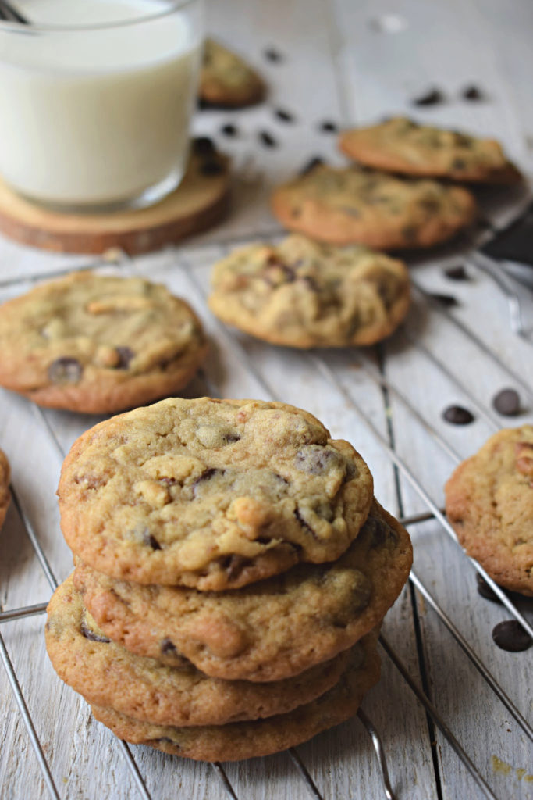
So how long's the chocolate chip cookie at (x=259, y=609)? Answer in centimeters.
Approximately 7.1 cm
